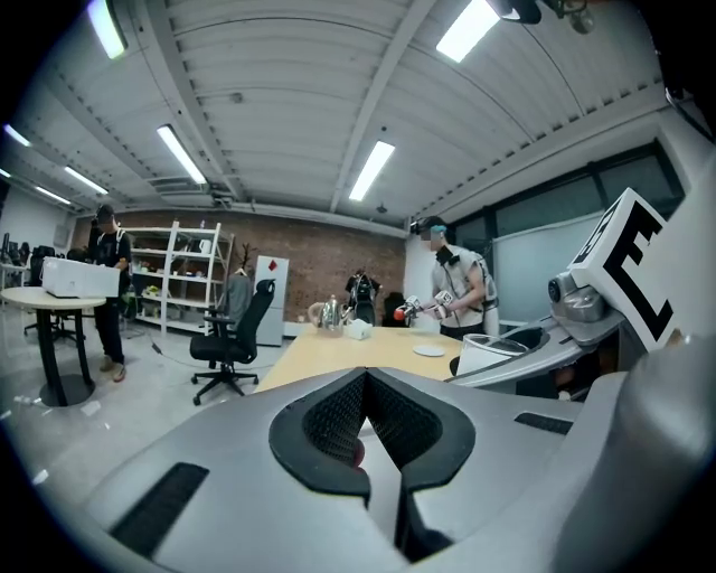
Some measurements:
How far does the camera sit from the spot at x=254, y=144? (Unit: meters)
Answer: 1.67 m
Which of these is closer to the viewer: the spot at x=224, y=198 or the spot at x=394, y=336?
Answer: the spot at x=394, y=336
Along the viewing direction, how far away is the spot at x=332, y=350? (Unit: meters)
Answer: 0.70 m
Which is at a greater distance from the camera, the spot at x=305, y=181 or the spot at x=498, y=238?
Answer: the spot at x=305, y=181
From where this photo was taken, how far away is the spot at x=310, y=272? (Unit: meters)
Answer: 3.33 m
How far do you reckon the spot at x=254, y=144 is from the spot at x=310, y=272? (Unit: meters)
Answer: 2.37 m
